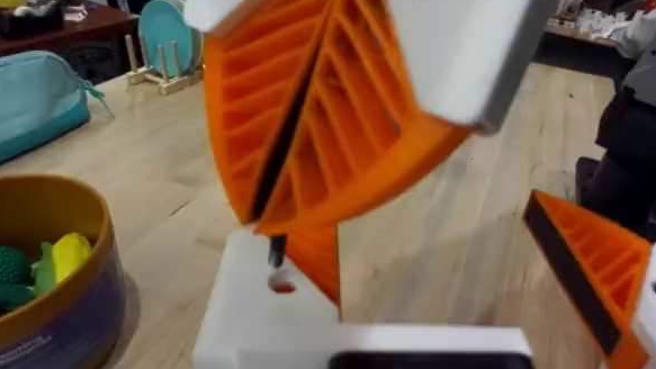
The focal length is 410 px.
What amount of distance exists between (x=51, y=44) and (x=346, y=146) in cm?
131.4

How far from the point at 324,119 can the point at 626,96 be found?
1.126ft

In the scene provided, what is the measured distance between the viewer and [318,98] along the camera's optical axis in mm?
120

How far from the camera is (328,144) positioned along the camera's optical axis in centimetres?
11.9

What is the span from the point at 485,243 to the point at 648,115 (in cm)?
17.5

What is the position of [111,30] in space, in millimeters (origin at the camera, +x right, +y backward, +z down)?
(-661, -1266, -470)

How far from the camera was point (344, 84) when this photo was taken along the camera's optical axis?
11.4cm

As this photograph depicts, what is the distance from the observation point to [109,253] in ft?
0.873

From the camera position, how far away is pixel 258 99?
0.134m

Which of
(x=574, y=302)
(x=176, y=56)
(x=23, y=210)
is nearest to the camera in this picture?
(x=574, y=302)

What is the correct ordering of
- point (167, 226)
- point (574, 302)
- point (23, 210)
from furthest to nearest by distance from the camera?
point (167, 226) → point (23, 210) → point (574, 302)

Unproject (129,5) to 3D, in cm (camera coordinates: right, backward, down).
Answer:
(-117.6, -245.4, -106.6)

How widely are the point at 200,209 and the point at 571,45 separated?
5.633 feet

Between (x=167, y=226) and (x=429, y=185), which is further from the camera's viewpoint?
(x=429, y=185)

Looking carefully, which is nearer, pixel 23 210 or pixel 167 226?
pixel 23 210

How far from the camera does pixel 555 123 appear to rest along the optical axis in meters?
0.623

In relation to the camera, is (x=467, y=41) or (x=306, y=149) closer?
(x=467, y=41)

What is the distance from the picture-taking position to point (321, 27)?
11.9 centimetres

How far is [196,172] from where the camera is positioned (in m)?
0.480

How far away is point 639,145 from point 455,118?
34.9 cm

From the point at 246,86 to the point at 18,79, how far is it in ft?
1.603

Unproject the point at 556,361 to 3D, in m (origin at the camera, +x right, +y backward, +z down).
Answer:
(0.172, -0.306, 0.134)

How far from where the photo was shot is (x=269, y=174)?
0.136 metres
